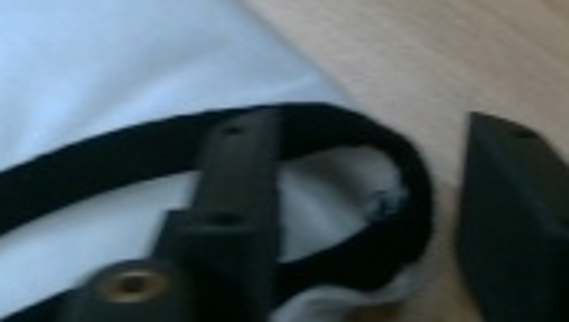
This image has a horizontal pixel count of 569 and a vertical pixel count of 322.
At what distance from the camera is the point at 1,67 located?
0.116 meters

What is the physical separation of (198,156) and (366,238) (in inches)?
0.95

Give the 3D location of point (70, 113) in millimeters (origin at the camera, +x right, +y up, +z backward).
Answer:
(-32, 7, -109)

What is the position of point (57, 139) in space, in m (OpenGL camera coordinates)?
(-0.030, 0.003, -0.097)

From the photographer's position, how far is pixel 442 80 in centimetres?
12.1

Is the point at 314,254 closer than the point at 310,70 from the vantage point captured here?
Yes

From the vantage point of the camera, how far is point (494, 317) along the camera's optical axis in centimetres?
8.4

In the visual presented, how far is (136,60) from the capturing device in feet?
0.368

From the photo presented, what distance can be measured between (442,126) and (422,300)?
3.0 centimetres

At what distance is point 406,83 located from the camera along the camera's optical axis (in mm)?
121

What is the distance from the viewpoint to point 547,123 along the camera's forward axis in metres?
0.118

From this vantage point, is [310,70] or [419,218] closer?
[419,218]

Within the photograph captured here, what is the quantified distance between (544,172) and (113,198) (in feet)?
0.177

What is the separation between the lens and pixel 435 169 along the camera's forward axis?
0.113 meters

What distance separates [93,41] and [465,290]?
0.071 meters

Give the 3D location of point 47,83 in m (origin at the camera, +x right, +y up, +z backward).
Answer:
(-0.038, 0.013, -0.116)

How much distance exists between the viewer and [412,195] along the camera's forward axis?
0.296 ft

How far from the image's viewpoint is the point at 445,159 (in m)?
0.116
